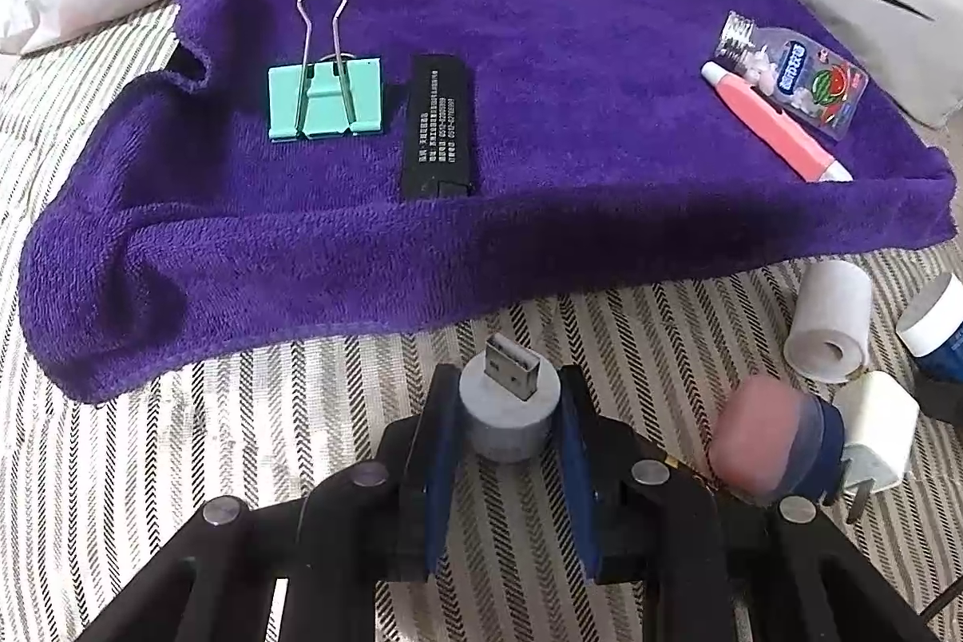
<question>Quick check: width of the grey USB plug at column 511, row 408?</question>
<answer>2.2 cm</answer>
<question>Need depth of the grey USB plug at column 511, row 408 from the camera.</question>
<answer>10.5 cm</answer>
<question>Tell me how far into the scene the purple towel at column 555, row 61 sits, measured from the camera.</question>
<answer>20.4 cm</answer>
